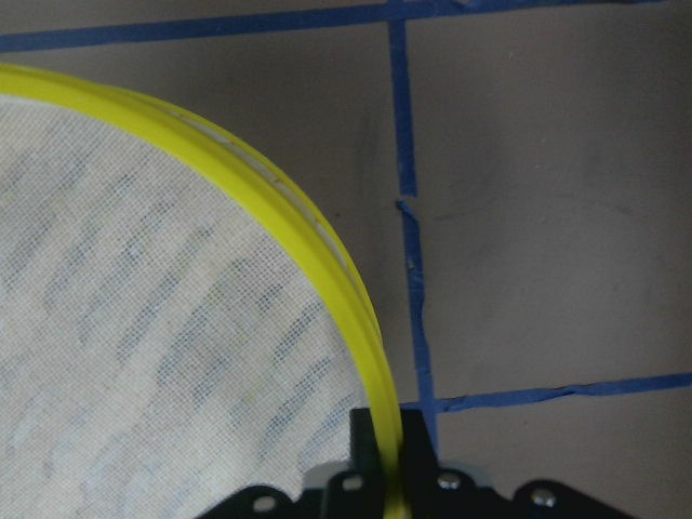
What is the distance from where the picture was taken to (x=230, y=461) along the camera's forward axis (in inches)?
6.54

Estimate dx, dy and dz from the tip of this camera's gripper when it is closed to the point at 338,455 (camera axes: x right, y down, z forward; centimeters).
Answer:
(-1.5, 0.6, 0.2)

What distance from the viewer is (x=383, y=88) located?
28.7 centimetres

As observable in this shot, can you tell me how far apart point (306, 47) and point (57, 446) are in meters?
0.23

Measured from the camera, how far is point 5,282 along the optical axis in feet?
0.50

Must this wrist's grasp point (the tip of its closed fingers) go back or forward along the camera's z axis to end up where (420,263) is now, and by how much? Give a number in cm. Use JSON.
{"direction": "forward", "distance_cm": 14.3}

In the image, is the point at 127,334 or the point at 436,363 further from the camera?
the point at 436,363

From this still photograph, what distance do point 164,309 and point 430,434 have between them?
0.22m

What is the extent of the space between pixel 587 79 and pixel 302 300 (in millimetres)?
236

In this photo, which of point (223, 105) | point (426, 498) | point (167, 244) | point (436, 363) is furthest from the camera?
point (436, 363)

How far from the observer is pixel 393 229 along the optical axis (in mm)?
300

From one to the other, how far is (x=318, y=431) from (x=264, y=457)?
0.02 m

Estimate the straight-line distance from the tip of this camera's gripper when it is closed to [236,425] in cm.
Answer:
4.8

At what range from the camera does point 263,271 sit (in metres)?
0.15

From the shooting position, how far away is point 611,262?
30.8 cm

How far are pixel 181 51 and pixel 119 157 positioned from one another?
6.56 inches

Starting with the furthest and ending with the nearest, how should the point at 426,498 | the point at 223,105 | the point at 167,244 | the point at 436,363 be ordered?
the point at 436,363 > the point at 223,105 > the point at 167,244 > the point at 426,498

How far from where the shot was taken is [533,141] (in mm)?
294

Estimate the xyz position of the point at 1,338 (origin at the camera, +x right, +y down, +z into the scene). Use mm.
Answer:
(-108, 25, 156)

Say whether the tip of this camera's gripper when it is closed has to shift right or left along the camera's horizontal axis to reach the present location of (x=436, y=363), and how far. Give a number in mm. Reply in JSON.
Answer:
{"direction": "right", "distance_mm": 43}

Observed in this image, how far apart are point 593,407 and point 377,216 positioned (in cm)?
18.5

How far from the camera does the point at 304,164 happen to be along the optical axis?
29.2 centimetres

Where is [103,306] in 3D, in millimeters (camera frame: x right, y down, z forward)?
(-76, 14, 155)

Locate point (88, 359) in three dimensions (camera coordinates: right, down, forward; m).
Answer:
(-0.082, 0.032, 0.159)

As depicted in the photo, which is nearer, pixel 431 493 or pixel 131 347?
pixel 431 493

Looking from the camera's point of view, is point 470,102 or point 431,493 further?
point 470,102

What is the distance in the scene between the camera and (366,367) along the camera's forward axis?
13.0 cm
